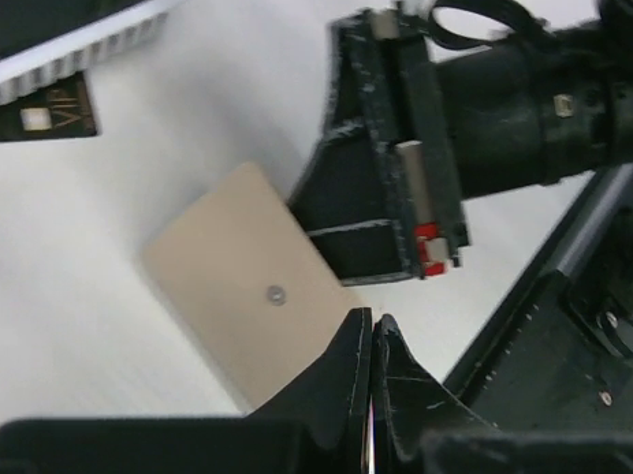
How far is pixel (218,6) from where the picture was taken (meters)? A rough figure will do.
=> 0.32 metres
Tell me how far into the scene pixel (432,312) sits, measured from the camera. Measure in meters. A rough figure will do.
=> 0.31 metres
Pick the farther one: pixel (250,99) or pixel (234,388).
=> pixel (250,99)
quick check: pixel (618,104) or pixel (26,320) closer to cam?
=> pixel (618,104)
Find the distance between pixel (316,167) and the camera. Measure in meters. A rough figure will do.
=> 0.22 metres
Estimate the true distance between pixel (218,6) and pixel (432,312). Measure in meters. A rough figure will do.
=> 0.22 metres
